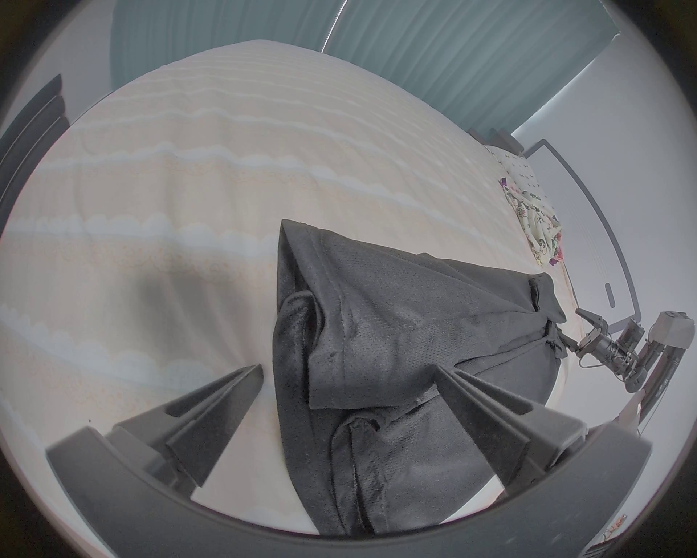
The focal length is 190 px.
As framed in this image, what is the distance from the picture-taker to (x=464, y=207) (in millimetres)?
248

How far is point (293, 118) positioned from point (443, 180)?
229 millimetres

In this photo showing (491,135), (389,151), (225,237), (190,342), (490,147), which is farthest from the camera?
(491,135)

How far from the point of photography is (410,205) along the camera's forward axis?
0.175 meters

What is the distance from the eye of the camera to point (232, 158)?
107mm

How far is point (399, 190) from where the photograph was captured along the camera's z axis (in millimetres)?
179

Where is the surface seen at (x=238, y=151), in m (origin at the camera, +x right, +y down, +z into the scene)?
(-0.081, -0.096, 0.112)

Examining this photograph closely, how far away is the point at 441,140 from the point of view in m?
0.391

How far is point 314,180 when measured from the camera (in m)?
0.131

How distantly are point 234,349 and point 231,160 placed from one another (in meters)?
0.124

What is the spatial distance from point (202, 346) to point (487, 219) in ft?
1.335

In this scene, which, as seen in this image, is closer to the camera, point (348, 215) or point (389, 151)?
point (348, 215)

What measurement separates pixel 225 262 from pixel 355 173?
13.3 cm

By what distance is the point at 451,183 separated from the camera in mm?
266

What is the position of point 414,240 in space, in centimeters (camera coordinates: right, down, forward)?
(5.7, -3.4, 15.6)

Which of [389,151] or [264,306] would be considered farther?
[389,151]

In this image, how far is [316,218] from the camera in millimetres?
119

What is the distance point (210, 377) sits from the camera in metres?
0.064

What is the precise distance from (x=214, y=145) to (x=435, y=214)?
220 millimetres

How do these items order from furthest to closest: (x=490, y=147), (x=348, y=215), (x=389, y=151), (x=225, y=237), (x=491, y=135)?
(x=491, y=135)
(x=490, y=147)
(x=389, y=151)
(x=348, y=215)
(x=225, y=237)

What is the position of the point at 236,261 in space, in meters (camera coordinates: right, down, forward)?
(-0.056, -0.009, 0.087)

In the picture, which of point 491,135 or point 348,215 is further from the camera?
point 491,135

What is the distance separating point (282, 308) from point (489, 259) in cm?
26.6
